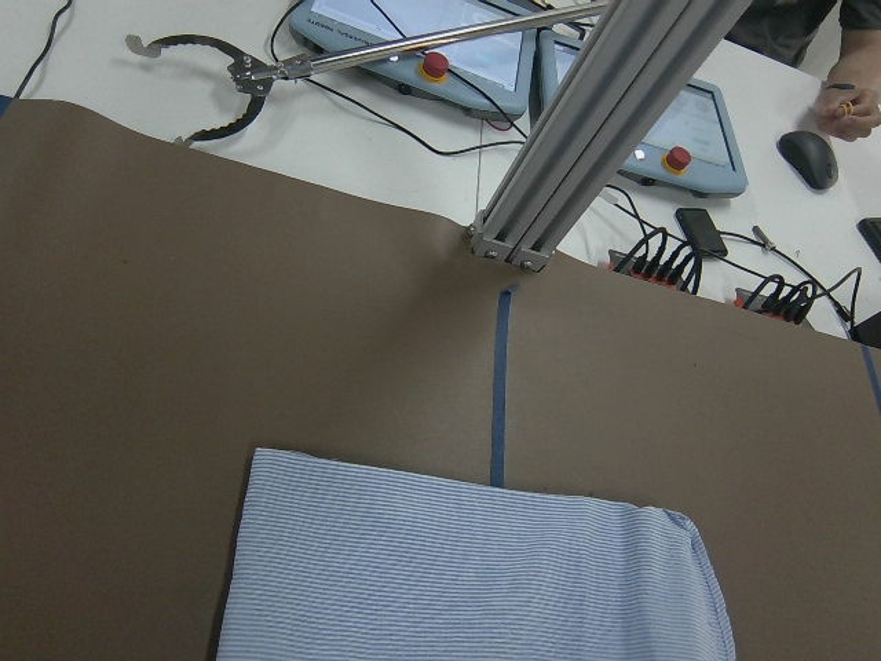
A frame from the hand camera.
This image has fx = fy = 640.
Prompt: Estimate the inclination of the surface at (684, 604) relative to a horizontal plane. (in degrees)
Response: 21°

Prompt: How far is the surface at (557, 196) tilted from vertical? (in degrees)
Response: 2°

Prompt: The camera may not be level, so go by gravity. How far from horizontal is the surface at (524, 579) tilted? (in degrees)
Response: 1°

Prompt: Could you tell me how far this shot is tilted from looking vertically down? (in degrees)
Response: 35°

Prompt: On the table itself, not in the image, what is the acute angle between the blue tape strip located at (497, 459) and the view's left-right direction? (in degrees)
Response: 84°

